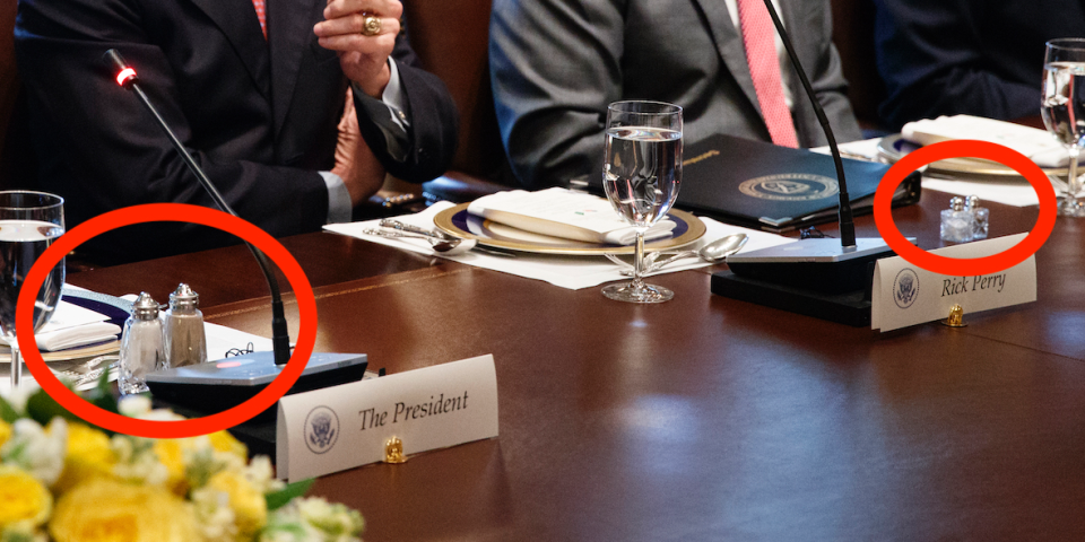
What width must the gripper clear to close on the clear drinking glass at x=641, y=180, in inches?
Best guess: 2.9 in.
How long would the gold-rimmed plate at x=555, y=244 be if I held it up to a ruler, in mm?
It comes to about 290 mm.
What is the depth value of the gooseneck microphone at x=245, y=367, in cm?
Depth: 136.2 cm.
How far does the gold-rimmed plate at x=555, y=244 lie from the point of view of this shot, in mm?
Approximately 1901 mm.
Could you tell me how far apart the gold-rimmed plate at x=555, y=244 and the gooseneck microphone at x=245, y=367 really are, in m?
I get 0.599 m.
